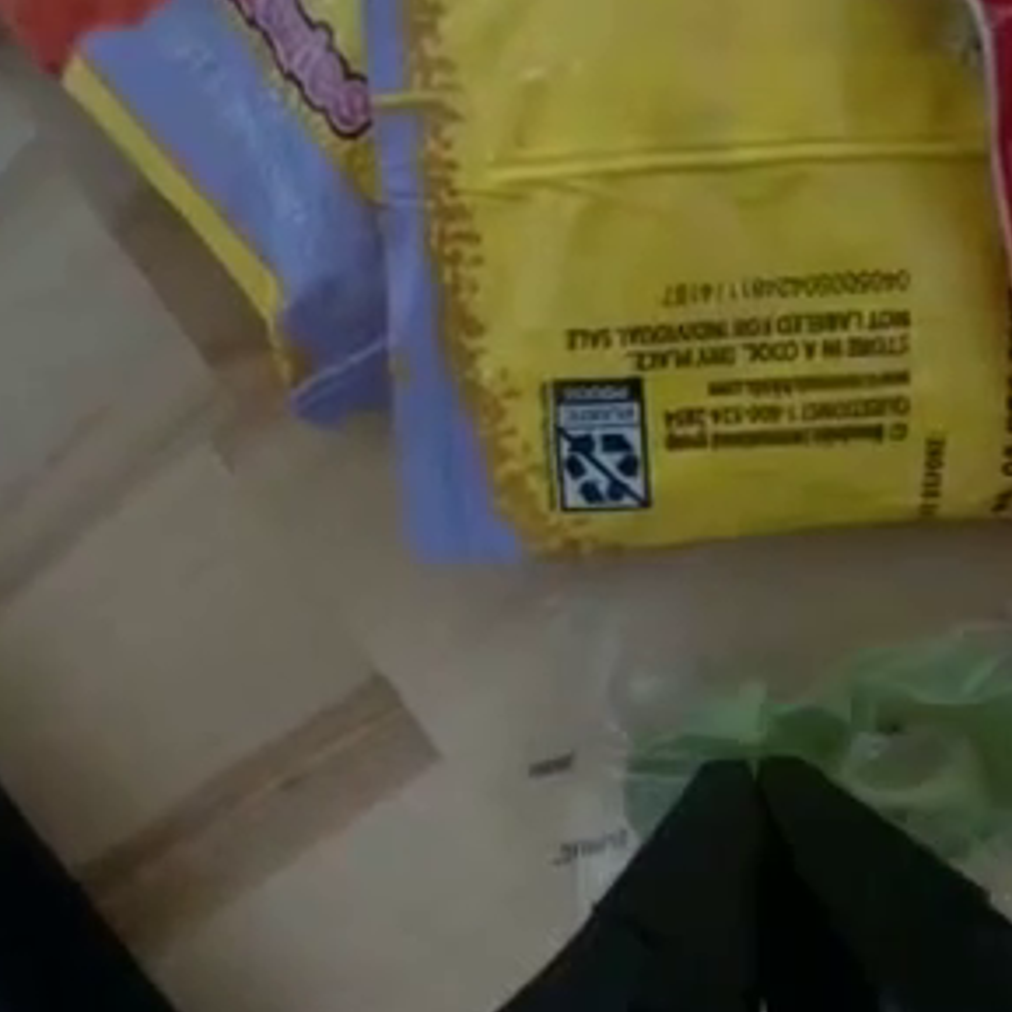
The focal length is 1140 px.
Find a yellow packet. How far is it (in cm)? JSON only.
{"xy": [709, 358], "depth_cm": 10.3}
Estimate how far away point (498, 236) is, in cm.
10.3
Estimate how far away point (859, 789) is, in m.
0.118
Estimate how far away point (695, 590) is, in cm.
12.2
